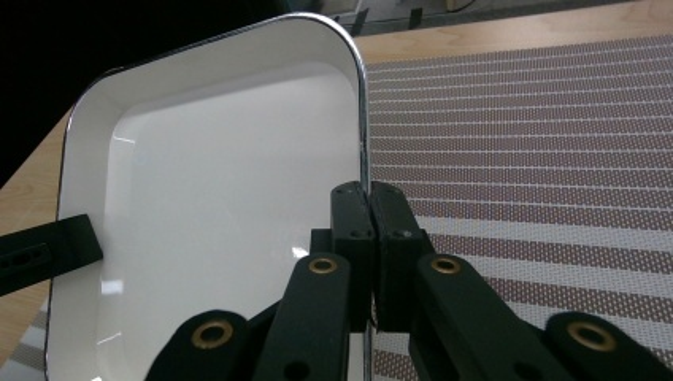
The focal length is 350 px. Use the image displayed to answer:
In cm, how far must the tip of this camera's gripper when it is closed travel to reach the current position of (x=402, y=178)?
12.4

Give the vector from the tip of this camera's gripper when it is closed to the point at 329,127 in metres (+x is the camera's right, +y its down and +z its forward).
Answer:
(-0.011, -0.030, 0.016)

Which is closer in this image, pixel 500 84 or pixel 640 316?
pixel 640 316

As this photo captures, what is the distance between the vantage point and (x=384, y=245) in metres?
0.072

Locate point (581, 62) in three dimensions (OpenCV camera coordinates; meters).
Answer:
(0.173, -0.090, 0.240)

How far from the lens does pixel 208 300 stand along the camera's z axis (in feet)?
0.430

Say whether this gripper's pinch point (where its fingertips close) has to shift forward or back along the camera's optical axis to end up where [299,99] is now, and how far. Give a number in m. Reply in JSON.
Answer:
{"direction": "forward", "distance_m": 0.030}

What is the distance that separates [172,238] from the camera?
15.3cm

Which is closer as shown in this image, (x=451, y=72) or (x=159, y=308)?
(x=159, y=308)

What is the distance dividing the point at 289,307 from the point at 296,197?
7.0cm

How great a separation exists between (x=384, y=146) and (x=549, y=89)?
0.390ft

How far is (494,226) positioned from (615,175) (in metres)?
0.072

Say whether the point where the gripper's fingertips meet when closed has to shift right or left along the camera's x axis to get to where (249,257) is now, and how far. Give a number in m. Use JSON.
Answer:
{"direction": "left", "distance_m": 0.040}

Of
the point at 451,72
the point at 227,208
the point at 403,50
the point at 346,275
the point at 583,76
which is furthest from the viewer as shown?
the point at 403,50

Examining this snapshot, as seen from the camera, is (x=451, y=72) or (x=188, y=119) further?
(x=451, y=72)

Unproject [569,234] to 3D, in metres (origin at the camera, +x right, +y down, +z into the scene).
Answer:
(0.123, 0.023, 0.180)

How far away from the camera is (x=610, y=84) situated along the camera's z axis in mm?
223

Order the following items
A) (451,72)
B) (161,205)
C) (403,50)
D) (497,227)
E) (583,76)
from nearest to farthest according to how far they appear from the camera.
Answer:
(161,205) → (497,227) → (583,76) → (451,72) → (403,50)

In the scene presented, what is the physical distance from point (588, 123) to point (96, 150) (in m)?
0.280

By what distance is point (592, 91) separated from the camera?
22.5cm

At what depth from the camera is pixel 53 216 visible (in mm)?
321

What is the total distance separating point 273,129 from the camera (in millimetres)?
144

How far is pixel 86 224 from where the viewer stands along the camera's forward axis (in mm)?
159

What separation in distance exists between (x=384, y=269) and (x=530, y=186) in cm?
16.7

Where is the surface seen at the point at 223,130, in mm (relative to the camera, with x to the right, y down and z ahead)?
(-52, -27, 160)

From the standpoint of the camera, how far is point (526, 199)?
197mm

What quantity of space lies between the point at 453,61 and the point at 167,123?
0.221 metres
